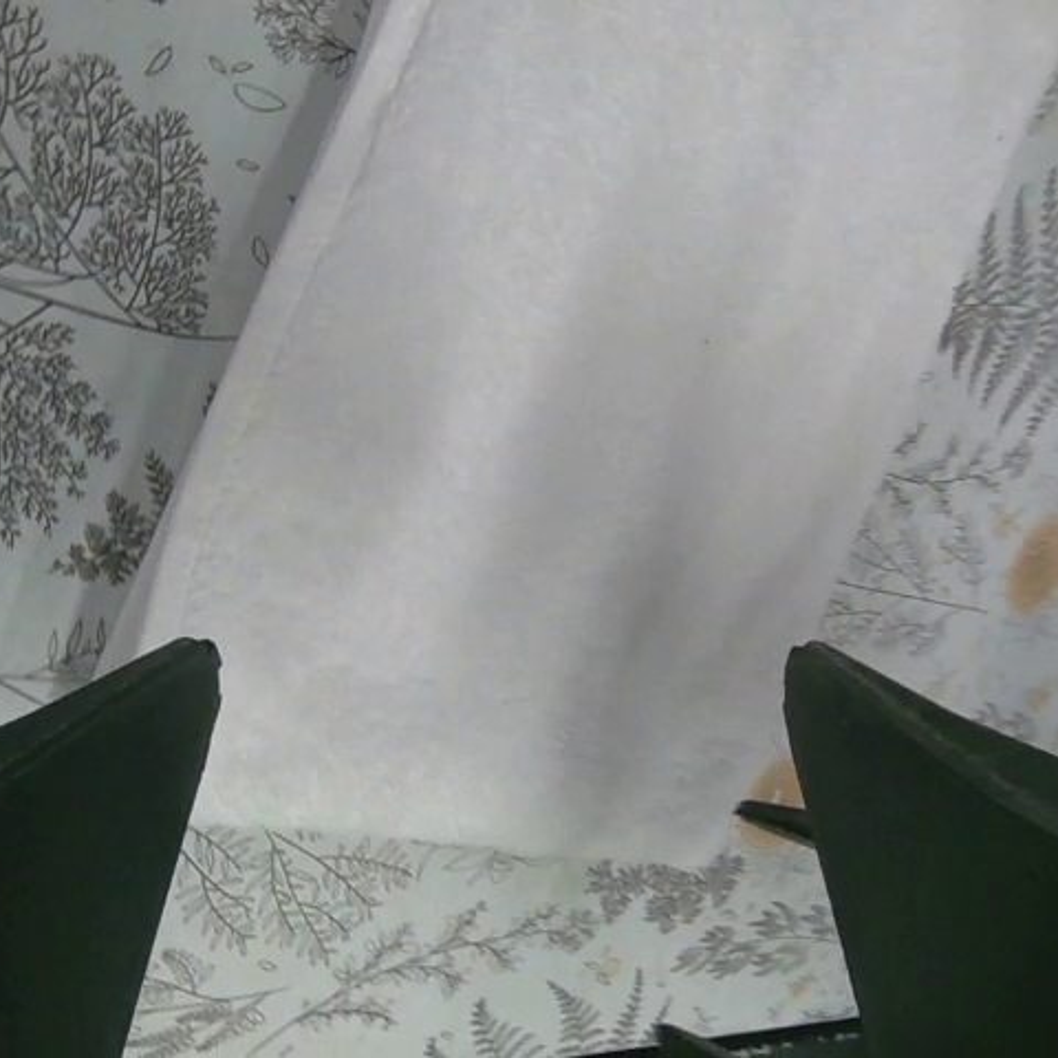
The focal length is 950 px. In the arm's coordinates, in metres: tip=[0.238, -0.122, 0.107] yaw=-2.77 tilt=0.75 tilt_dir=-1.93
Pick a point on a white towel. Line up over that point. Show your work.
White towel: at (578, 362)
Spot straight below the gripper: (304, 517)
Offset right in the image ≈ 0.073 m
Offset up in the image ≈ 0.031 m
Image right, in the arm's axes = (cos(yaw), sin(yaw)) = (cos(-2.77), sin(-2.77)) = (-0.932, -0.363)
Image up, in the arm's axes = (-sin(yaw), cos(yaw)) = (0.363, -0.932)
Move = offset right × image right + offset up × image up = 0.073 × (-0.932, -0.363) + 0.031 × (0.363, -0.932) = (-0.057, -0.055) m
New position = tip + move = (0.238, -0.122) + (-0.057, -0.055) = (0.181, -0.177) m
Length of the move = √((-0.057)² + (-0.055)²) = 0.079 m
Lined up before the move (within 0.02 m)? 0.079 ≥ 0.02, so no
